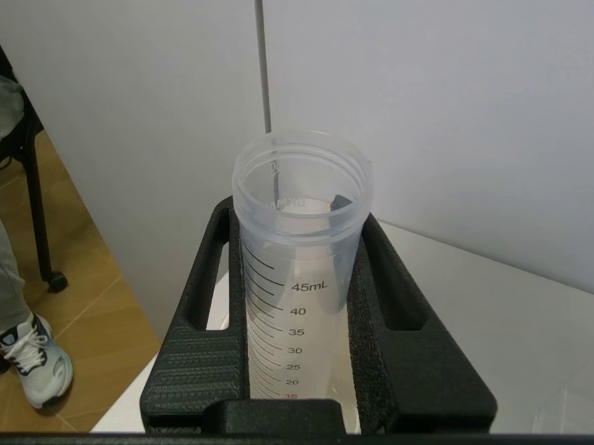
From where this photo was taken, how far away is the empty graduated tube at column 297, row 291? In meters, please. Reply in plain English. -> Estimated at 0.107 metres.
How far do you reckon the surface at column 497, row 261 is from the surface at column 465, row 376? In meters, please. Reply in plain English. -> I'd say 0.278 metres.
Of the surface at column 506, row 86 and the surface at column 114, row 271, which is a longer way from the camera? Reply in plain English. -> Farther: the surface at column 114, row 271
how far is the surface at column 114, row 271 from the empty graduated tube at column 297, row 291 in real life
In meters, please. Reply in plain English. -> Straight line: 1.373 metres.
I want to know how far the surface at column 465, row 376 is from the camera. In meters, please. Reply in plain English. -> It's roughly 0.071 metres from the lens.
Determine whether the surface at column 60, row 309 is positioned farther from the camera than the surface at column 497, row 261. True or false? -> true
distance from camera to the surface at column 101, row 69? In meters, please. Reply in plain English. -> Close to 0.421 metres.
